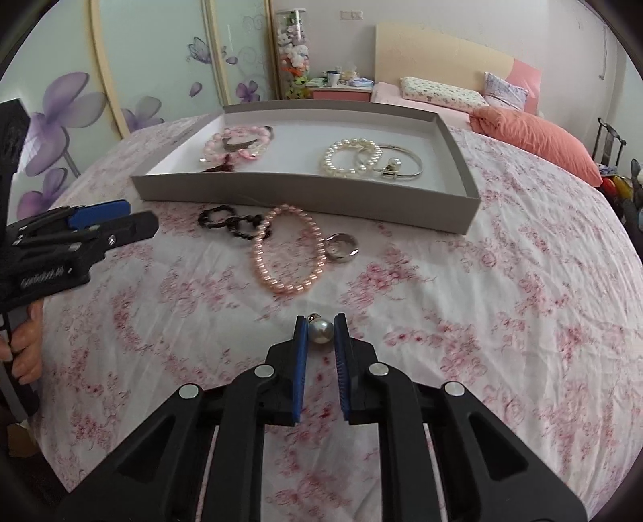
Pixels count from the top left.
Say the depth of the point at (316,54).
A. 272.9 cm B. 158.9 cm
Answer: B
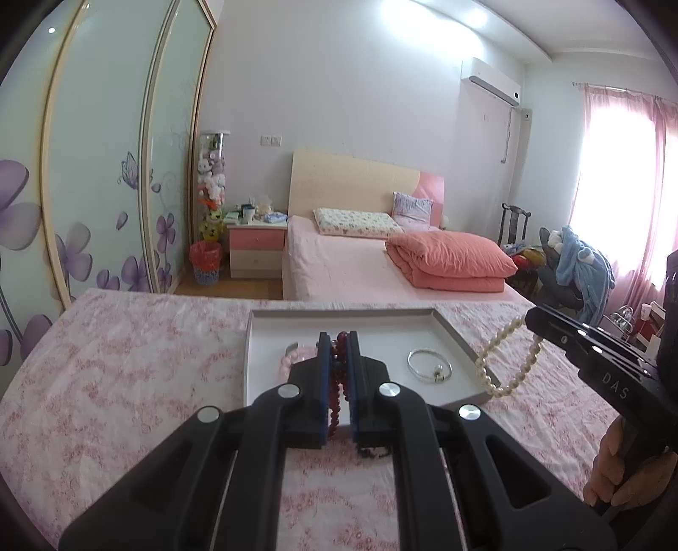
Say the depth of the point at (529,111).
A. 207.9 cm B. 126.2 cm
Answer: A
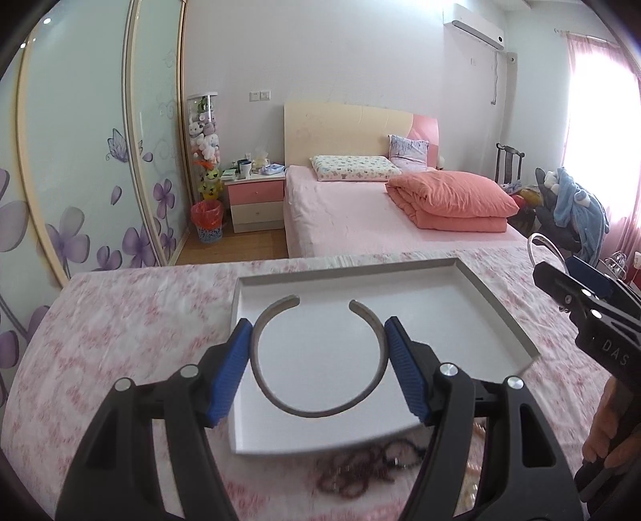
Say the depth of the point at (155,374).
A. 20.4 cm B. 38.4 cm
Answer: A
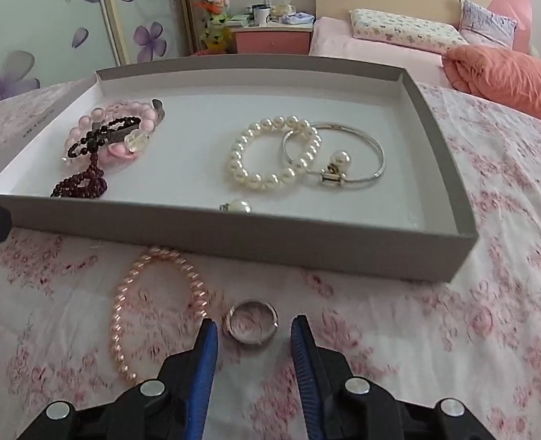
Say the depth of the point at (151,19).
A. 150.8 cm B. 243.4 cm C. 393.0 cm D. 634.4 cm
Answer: A
